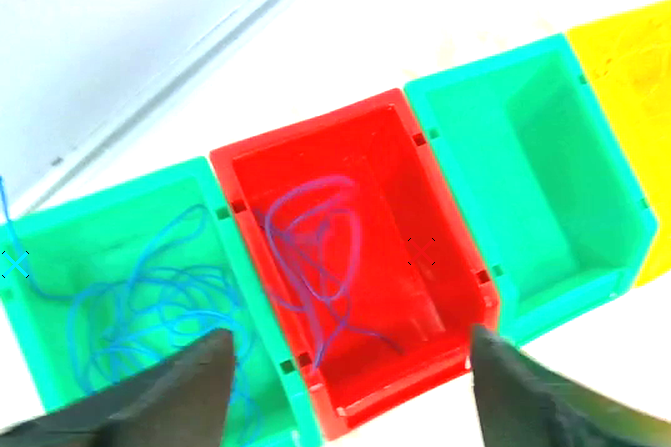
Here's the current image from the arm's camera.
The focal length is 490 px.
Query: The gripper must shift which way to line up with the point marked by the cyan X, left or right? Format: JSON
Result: {"answer": "left"}
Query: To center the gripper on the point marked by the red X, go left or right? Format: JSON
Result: {"answer": "right"}
